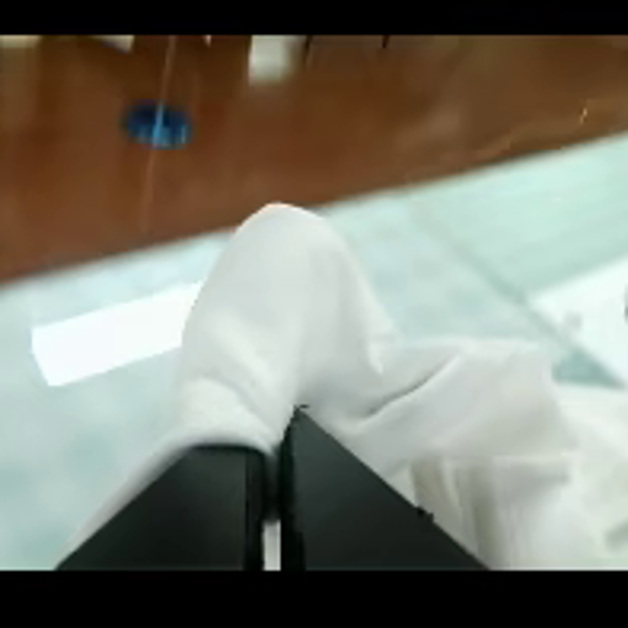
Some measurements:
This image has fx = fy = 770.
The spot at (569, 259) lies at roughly 114 cm from the camera.
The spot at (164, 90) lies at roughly 114 cm from the camera.
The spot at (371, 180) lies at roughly 113 cm from the camera.
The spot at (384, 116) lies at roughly 128 cm from the camera.
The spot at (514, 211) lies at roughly 119 cm from the camera.
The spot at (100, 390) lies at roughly 74 cm from the camera.
